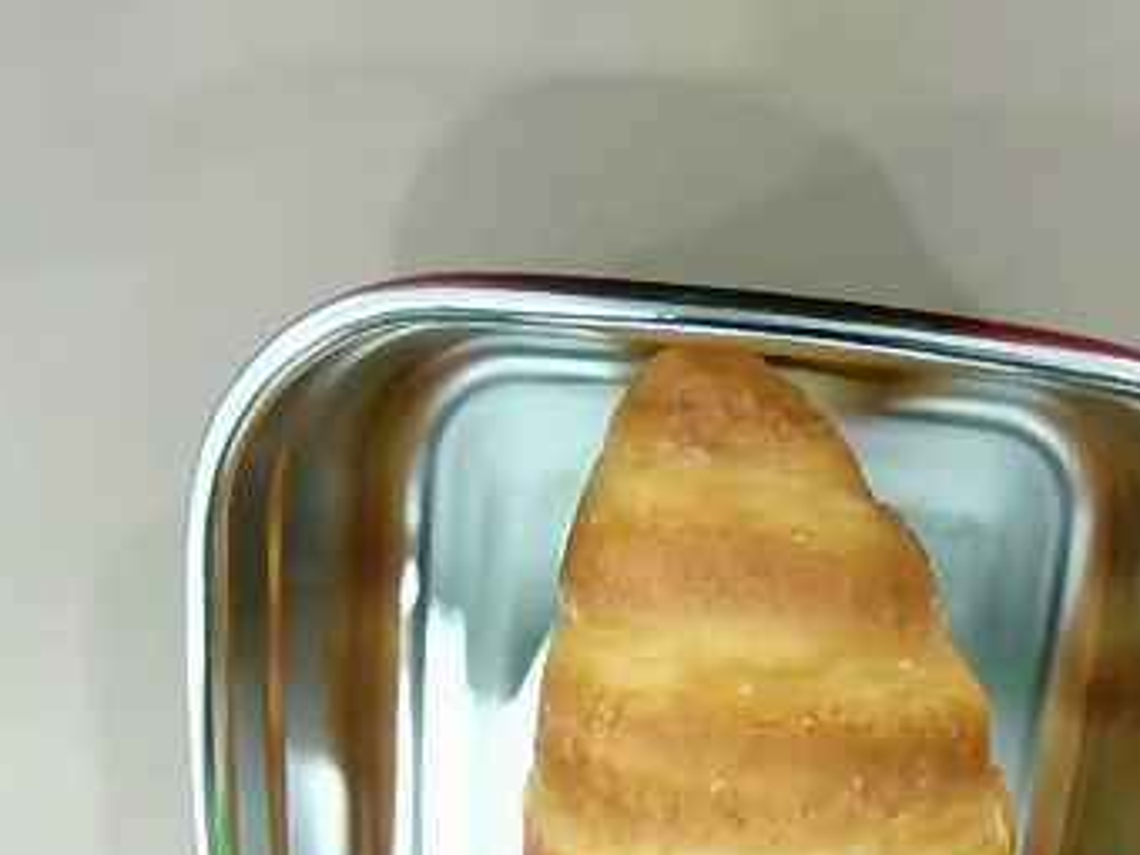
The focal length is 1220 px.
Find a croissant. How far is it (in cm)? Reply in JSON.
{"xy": [752, 796], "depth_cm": 13.8}
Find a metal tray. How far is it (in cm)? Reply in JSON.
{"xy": [300, 725], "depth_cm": 15.6}
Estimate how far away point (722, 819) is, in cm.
13.8
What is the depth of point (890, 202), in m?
0.17
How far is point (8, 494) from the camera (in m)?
0.18
